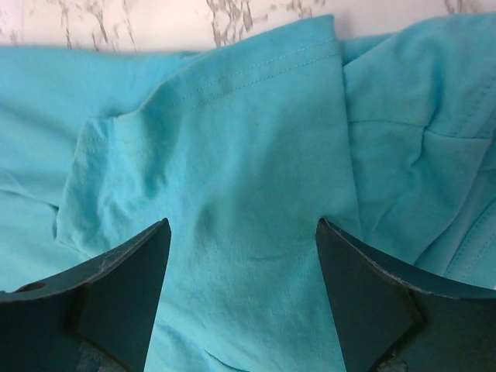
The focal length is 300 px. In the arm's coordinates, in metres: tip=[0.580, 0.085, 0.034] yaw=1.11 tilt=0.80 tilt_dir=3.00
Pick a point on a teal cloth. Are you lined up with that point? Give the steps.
Teal cloth: pixel (257, 137)
Going straight down, the gripper lands at: (244, 227)
Offset right in the picture: about 0.007 m
Offset up in the picture: about 0.045 m
Picture right, in the arm's axes = (cos(yaw), sin(yaw)) = (cos(1.11), sin(1.11)) = (0.445, 0.896)
Picture up, in the arm's axes = (-sin(yaw), cos(yaw)) = (-0.896, 0.445)
Move = offset right * picture right + offset up * picture up = 0.007 * (0.445, 0.896) + 0.045 * (-0.896, 0.445) = (-0.037, 0.026) m
Target = tip + move = (0.580, 0.085) + (-0.037, 0.026) = (0.543, 0.111) m
Length of the move = sqrt((-0.037)^2 + 0.026^2) = 0.045 m
Lined up (within 0.02 m)? 0.045 >= 0.02, so no
